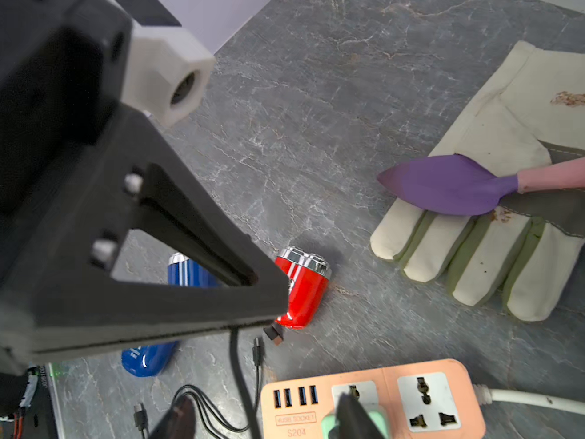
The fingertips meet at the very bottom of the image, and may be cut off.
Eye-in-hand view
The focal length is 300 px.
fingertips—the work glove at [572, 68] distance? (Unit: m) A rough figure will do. 0.40 m.
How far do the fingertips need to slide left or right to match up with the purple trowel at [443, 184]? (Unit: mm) Right: 167 mm.
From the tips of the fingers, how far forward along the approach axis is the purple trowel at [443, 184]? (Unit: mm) 212 mm.
